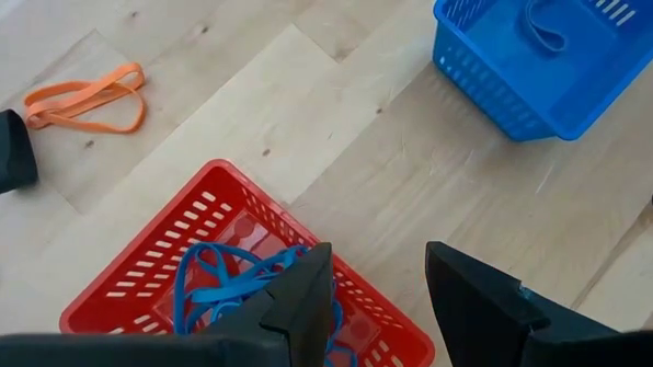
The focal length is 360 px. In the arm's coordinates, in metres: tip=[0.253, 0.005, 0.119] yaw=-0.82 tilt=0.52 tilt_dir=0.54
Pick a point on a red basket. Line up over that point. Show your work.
Red basket: pixel (156, 273)
Spot straight below the gripper: (348, 261)
Gap right in the picture ≈ -0.108 m
Gap up in the picture ≈ -0.007 m
Picture right, in the arm's axes = (cos(yaw), sin(yaw)) = (cos(-0.82), sin(-0.82)) = (0.682, -0.731)
Picture up, in the arm's axes = (-sin(yaw), cos(yaw)) = (0.731, 0.682)
Move = gap right · picture right + gap up · picture up = -0.108 · (0.682, -0.731) + (-0.007) · (0.731, 0.682) = (-0.079, 0.074) m
New position = tip + move = (0.253, 0.005) + (-0.079, 0.074) = (0.174, 0.079) m
Length of the move = √((-0.079)² + 0.074²) = 0.108 m
Lined up already (within 0.02 m)? 0.108 ≥ 0.02, so no
